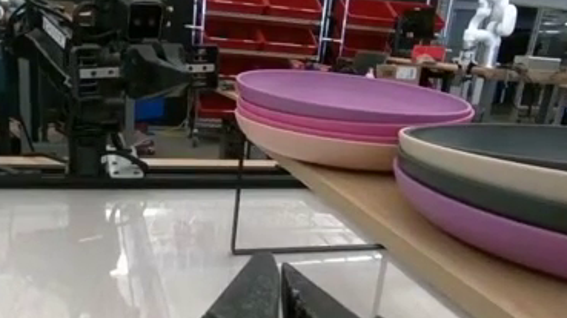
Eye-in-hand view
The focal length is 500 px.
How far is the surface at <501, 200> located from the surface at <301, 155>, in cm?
16.4 cm
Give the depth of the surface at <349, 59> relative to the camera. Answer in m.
4.044 m
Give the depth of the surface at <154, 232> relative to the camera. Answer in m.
0.563 m
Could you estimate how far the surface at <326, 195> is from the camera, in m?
0.331 m
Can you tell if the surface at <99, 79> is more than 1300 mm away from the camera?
no
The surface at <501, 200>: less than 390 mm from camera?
yes
